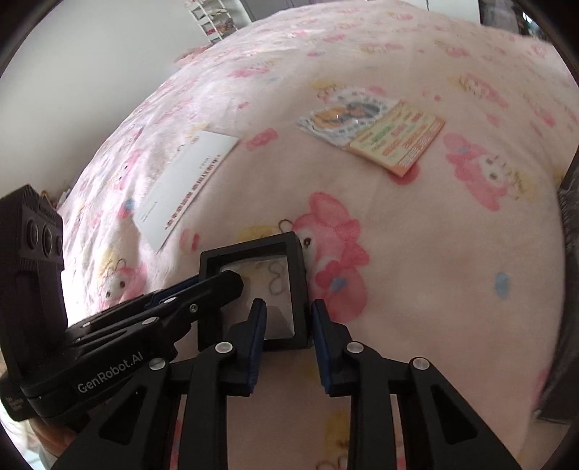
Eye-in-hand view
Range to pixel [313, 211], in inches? I'd say 6.0 in.
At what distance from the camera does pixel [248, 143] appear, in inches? 7.8 in or so.
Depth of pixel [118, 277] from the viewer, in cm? Depth: 18.5 cm.
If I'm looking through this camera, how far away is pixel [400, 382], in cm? The depth is 6.0 cm.
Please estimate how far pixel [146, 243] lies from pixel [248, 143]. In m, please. Around 0.144 m.
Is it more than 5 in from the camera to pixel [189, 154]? yep
